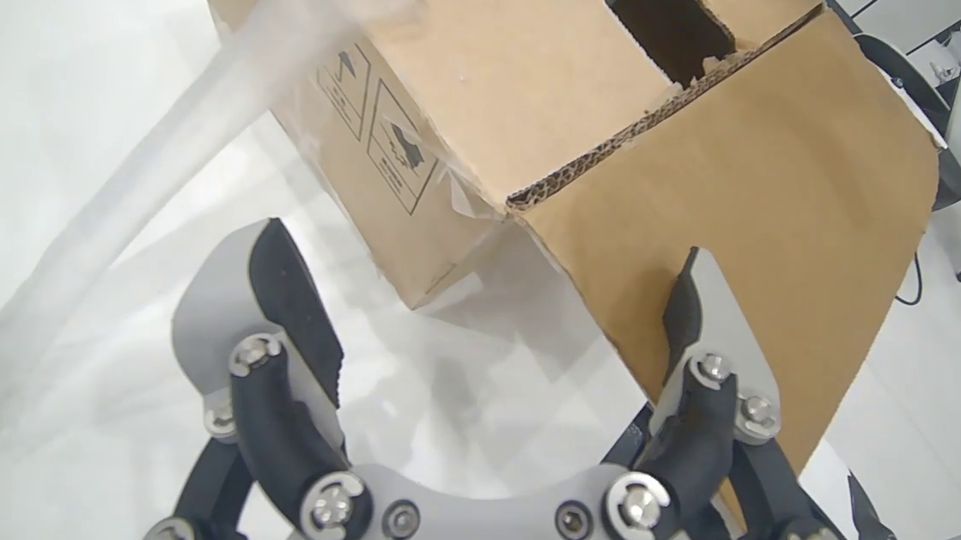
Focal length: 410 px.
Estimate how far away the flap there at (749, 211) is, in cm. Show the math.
True span ≈ 12.0 cm
Edge pixels: (679, 112), (860, 366)
Span in the image = √((860 − 679)² + (366 − 112)²) = 312 px
Distance = focal length × true span / span in the image = 410 × 12.0 / 312 = 15.8 cm
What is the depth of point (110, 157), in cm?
22.8
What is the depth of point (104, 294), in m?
0.207
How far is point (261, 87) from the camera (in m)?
0.123
